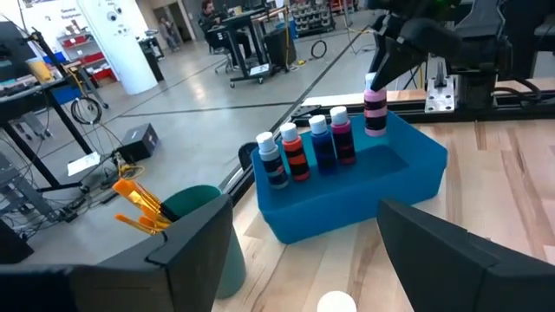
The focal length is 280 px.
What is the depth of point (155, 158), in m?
2.89
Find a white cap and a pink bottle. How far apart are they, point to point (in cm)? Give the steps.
White cap: at (318, 126), depth ≈ 45.0 cm
Pink bottle: at (375, 96), depth ≈ 41.8 cm
Offset across the image ≈ 9.0 cm
Depth offset = 45.0 − 41.8 = 3.2 cm
Total distance = √(offset across the image² + depth offset²) = √(9.0² + 3.2²) = 9.6 cm
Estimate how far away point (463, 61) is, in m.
0.46
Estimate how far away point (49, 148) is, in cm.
379.9
